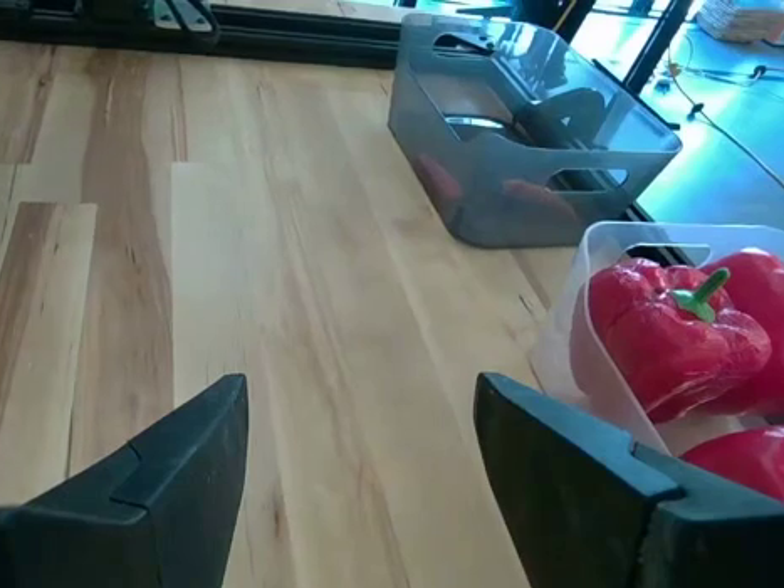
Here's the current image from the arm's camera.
Keeping the gripper fixed, to line up with it the dark grey plastic bin located at <576, 136> would have to be pushed in this view to the left.
The vertical direction in the image that takes the gripper toward the dark grey plastic bin located at <576, 136> is up.
